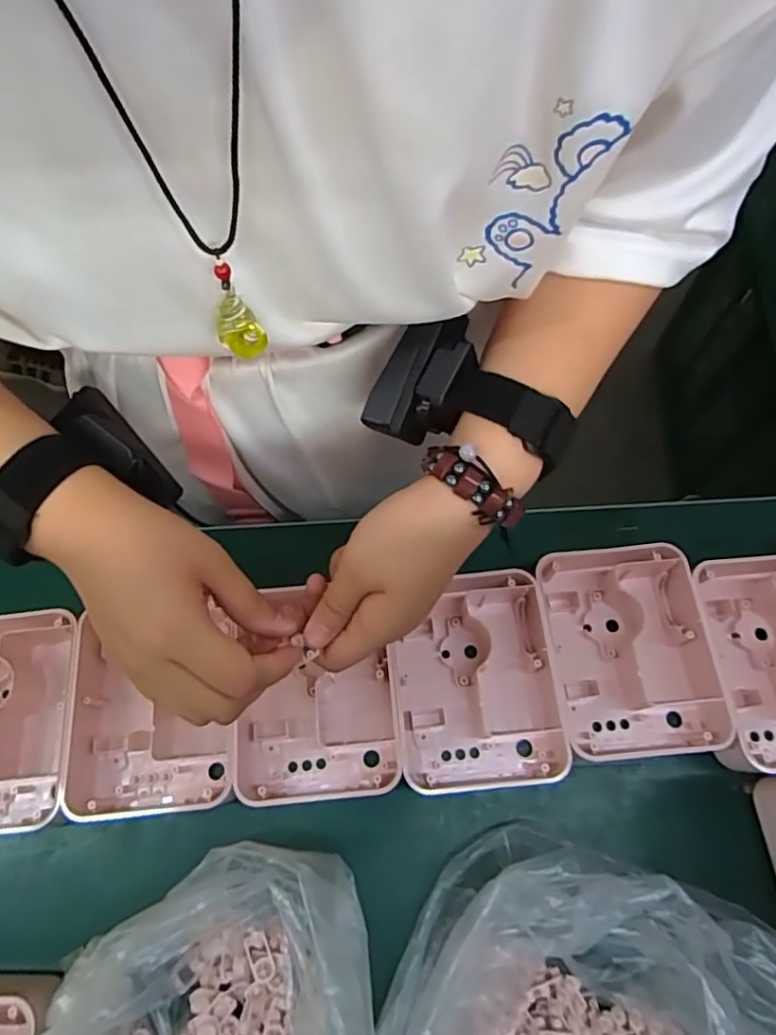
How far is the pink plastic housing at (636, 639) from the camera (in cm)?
38.2
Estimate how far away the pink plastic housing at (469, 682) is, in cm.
38.2
